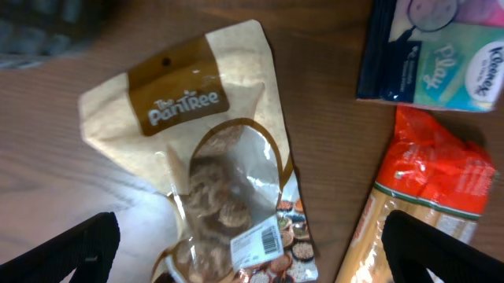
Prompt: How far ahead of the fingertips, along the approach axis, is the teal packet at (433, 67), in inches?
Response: 3.6 inches

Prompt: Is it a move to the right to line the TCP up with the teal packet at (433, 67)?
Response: yes

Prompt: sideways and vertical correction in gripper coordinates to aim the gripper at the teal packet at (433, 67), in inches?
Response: 4.5 inches right, 1.8 inches up

